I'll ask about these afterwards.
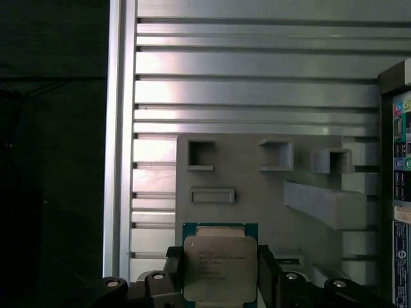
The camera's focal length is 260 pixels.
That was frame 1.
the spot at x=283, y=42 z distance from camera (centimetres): 34.7
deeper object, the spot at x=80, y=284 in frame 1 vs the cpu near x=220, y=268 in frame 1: spot at x=80, y=284 in frame 1
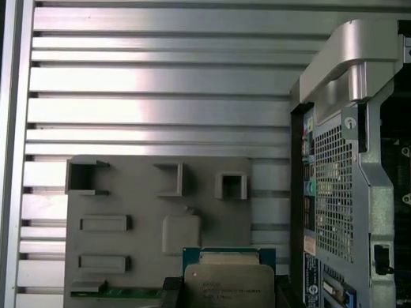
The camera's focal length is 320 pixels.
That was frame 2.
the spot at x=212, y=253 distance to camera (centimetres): 15.8
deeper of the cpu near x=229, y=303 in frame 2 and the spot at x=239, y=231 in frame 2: spot at x=239, y=231 in frame 2
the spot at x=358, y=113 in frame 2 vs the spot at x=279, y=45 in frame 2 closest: spot at x=358, y=113 in frame 2
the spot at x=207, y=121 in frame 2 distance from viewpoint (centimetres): 39.1
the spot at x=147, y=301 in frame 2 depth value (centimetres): 35.6
